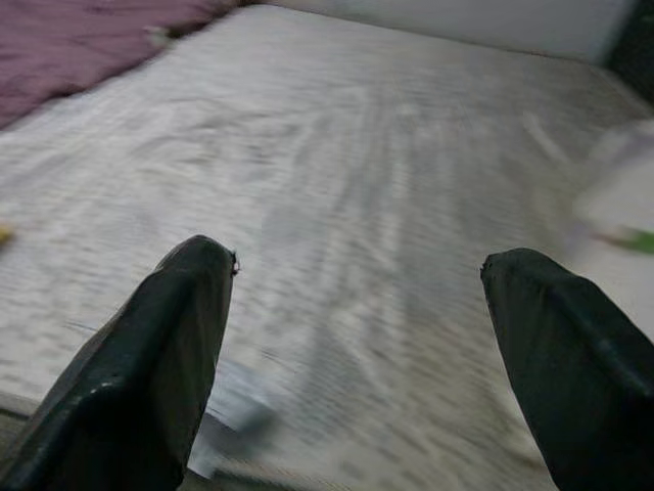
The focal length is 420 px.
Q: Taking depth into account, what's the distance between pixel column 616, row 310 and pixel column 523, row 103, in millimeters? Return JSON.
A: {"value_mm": 953}
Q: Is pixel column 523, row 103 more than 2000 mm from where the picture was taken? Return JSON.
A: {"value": false}
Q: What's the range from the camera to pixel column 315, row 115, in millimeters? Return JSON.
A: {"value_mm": 700}
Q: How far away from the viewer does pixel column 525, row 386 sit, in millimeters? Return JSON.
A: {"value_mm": 84}
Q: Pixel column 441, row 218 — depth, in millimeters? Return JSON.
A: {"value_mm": 513}
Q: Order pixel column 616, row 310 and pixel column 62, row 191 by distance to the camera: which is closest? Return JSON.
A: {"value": "pixel column 616, row 310"}
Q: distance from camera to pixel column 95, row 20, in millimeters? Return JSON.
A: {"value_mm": 857}
